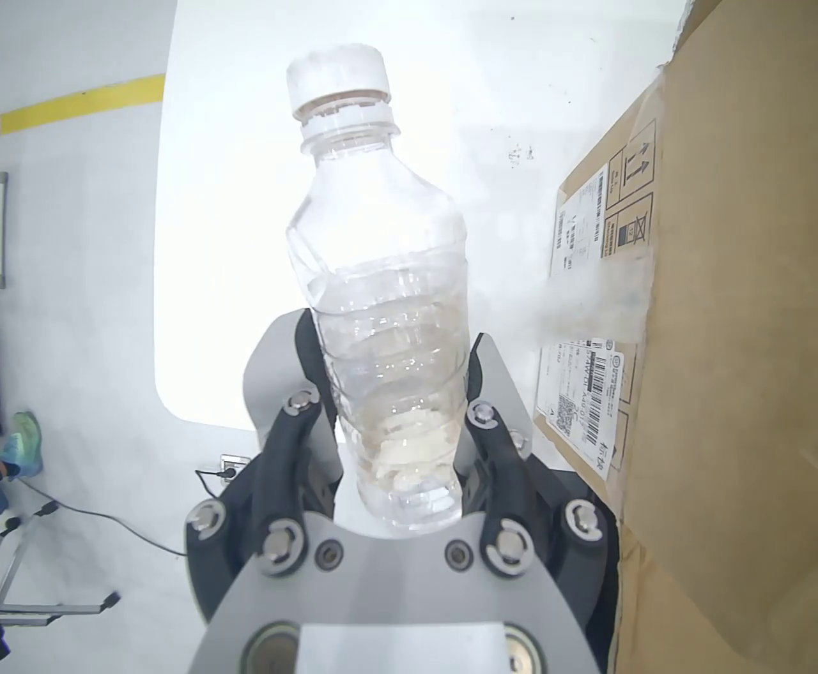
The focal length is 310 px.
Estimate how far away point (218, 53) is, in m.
0.322
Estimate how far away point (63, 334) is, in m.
1.070
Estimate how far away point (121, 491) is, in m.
1.084
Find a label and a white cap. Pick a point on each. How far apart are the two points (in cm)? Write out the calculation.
Label: at (580, 375), depth ≈ 21.5 cm
White cap: at (342, 69), depth ≈ 8.5 cm
Difference across the image ≈ 18.0 cm
Depth difference = 21.5 - 8.5 = 13.0 cm
Total distance = sqrt(difference across the image^2 + depth difference^2) = sqrt(18.0^2 + 13.0^2) = 22.2 cm
